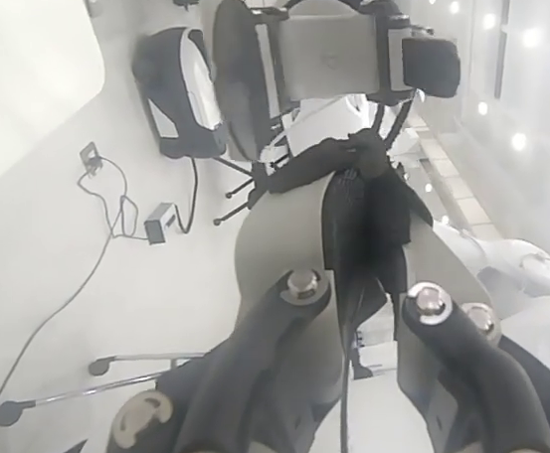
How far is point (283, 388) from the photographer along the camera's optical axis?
8.4cm

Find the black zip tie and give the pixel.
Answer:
(344,365)

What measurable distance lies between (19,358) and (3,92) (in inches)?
50.34

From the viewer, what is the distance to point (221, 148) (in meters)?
2.713

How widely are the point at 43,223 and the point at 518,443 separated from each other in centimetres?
181.9

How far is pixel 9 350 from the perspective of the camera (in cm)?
154.2

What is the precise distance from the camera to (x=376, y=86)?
20.4cm

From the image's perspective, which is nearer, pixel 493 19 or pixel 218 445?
pixel 218 445

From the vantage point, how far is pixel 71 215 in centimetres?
185.8

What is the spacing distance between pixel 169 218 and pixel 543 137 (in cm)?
472.3

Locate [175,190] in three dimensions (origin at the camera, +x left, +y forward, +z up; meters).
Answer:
(0.536, 2.808, 0.233)

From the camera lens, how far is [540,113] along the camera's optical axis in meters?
4.953

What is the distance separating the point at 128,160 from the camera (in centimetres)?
231.4

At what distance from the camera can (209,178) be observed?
3.372 m

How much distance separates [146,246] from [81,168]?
58.7 cm

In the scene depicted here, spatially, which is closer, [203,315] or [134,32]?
[134,32]

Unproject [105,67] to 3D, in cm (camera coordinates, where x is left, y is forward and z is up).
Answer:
(71.9, 217.3, 73.3)

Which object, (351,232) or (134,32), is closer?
(351,232)
